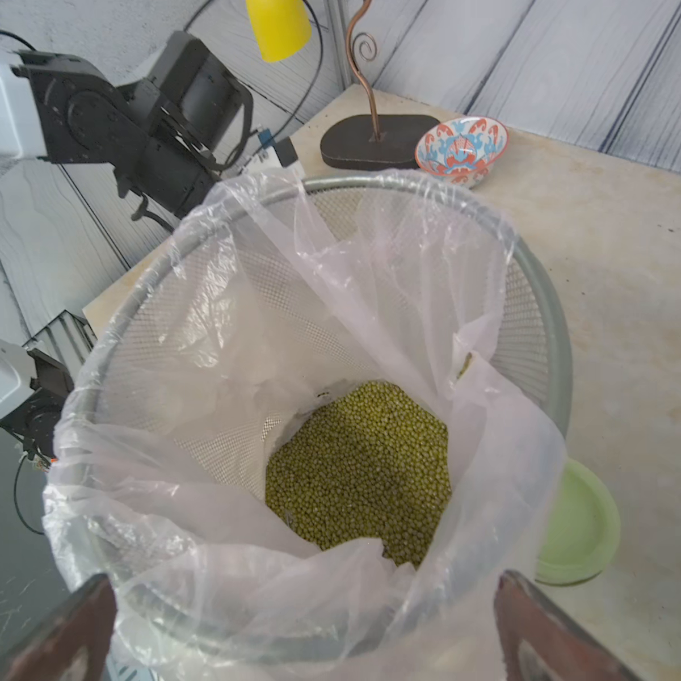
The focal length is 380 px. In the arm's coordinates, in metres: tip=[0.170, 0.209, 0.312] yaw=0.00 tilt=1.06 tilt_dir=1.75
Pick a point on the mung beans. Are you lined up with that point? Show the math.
Mung beans: pixel (362, 472)
Going straight down, the gripper lands at: (345, 592)
Gap right in the image ≈ -0.025 m (as if seen from straight overhead; perspective puts the point's pixel right of the landing spot)
Gap up in the image ≈ 0.105 m
Image right, in the arm's axes = (cos(yaw), sin(yaw)) = (cos(0.00), sin(0.00)) = (1.000, 0.000)
Image up, in the arm's axes = (-sin(yaw), cos(yaw)) = (0.000, 1.000)
Move = gap right · image right + gap up · image up = -0.025 · (1.000, 0.000) + 0.105 · (0.000, 1.000) = (-0.025, 0.105) m
Goal = tip + move = (0.170, 0.209) + (-0.025, 0.105) = (0.145, 0.314) m
Distance to move = √((-0.025)² + 0.105²) = 0.108 m
Lined up (within 0.02 m)? 0.108 ≥ 0.02, so no
